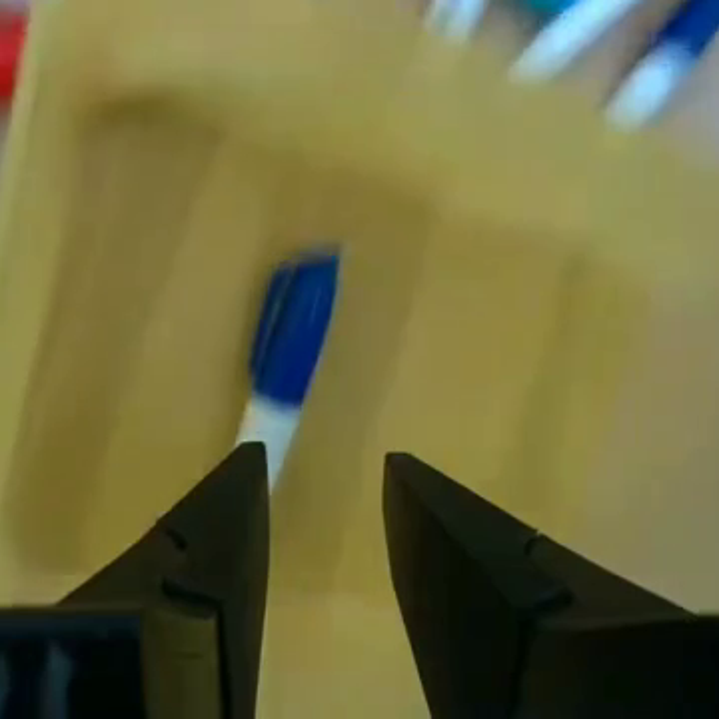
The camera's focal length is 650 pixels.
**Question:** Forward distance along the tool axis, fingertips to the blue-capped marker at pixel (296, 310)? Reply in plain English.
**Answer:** Along where the gripper points, the separation between its tips and the blue-capped marker at pixel (296, 310) is 4.7 centimeters.

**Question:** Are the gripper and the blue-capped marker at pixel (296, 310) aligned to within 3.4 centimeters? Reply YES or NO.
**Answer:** YES

